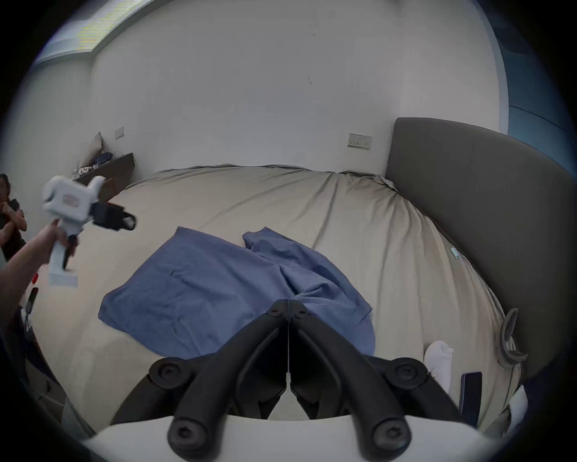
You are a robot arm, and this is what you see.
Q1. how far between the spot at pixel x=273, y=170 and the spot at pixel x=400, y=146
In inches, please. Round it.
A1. around 35 inches

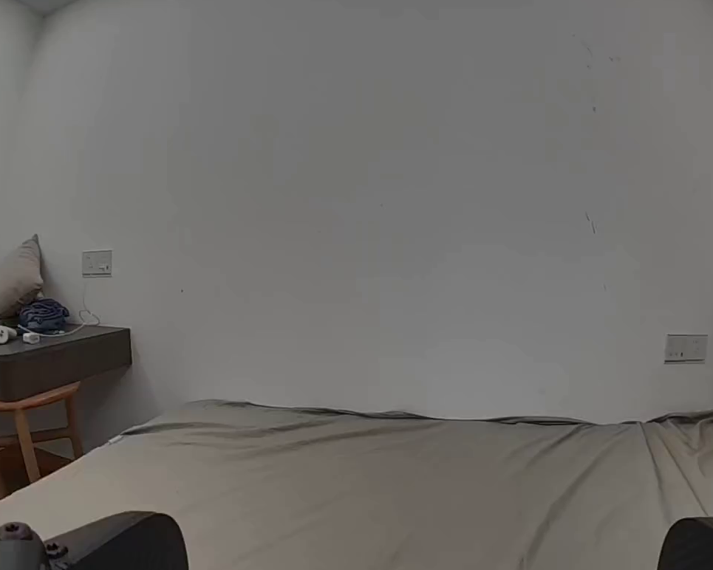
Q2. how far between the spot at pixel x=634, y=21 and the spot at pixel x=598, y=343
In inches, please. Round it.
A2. around 47 inches

